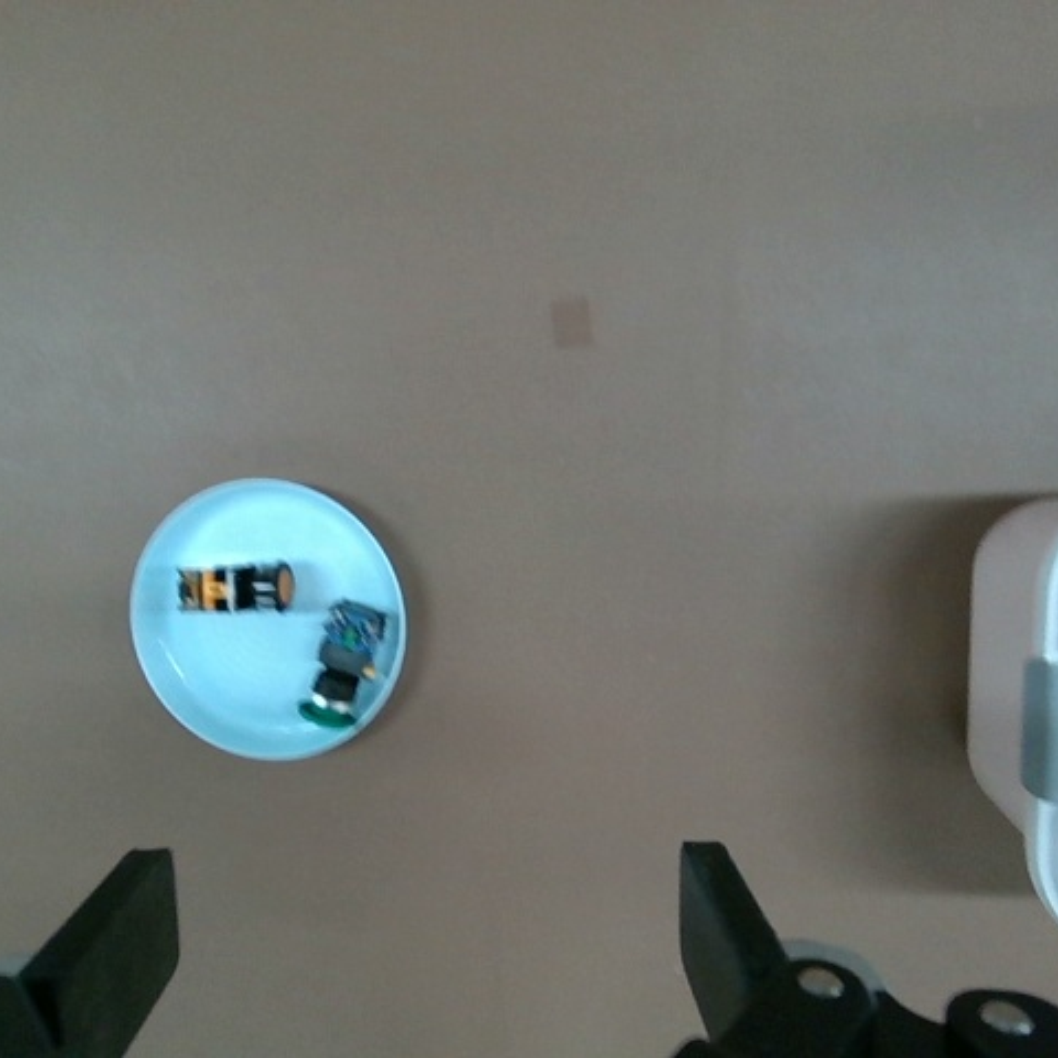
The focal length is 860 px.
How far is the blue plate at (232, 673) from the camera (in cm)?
56.8
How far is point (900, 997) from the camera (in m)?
0.555
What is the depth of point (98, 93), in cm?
55.5
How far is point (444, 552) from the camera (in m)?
0.560
